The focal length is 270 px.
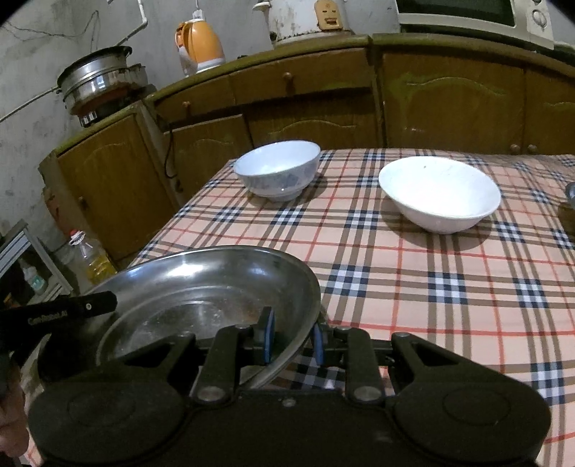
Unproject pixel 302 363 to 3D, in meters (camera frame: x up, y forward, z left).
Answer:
(-0.092, 0.209, -0.011)

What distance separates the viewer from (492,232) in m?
0.261

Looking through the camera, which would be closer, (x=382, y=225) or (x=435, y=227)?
(x=435, y=227)

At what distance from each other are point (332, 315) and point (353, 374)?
178mm

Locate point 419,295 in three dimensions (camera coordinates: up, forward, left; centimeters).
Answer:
(-4.1, 23.0, -12.3)

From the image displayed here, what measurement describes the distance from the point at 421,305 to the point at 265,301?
0.142 metres

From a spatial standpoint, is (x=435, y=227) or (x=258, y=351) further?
(x=435, y=227)

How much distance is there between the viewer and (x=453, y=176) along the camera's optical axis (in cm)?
30.3

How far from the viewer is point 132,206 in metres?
0.954

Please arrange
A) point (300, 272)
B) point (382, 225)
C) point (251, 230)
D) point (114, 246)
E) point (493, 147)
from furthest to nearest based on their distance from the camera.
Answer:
point (114, 246)
point (493, 147)
point (251, 230)
point (382, 225)
point (300, 272)

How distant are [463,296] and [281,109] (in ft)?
2.152

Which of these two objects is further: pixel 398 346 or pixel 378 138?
pixel 378 138

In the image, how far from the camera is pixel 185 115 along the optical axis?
76.8 cm

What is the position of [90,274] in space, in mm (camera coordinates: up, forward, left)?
(-100, 947, 875)

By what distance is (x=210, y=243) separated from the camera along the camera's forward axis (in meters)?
0.362

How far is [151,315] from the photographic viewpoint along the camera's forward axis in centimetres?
20.0

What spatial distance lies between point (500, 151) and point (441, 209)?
0.432 meters

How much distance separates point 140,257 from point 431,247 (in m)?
0.392

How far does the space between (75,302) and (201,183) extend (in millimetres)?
871

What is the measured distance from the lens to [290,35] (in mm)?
614

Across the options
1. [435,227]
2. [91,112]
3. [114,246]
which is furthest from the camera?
[114,246]

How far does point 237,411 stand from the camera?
5.0 cm

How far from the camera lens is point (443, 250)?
262 millimetres
